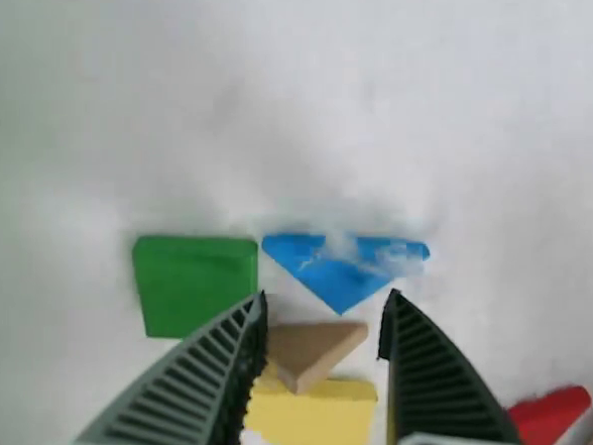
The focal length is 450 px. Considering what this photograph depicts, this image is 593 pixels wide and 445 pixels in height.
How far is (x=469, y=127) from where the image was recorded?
0.11 meters

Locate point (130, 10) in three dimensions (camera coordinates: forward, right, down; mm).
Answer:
(98, -35, -45)

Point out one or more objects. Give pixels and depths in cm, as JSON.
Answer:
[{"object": "green square", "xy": [195, 282], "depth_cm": 13.0}, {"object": "tan triangle", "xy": [314, 351], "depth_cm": 13.6}, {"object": "light blue triangle", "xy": [344, 264], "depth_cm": 13.1}]

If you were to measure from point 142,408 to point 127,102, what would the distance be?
0.225 feet

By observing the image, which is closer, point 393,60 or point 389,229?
point 393,60

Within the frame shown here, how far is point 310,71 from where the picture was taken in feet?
0.34

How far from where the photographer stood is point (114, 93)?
0.354 ft

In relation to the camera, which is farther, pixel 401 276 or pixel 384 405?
pixel 384 405

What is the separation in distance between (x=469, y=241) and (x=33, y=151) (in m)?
0.12

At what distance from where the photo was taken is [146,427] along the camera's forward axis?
8.2 centimetres

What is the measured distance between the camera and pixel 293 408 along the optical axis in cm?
16.4

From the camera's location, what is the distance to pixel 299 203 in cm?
12.5

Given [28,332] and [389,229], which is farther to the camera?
[28,332]

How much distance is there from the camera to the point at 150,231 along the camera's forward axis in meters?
0.13

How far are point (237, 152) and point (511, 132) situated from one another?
68mm

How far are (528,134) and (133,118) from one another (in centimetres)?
9.7

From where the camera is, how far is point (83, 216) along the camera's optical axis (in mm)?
127

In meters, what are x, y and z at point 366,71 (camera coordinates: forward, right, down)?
(0.105, 0.016, -0.035)
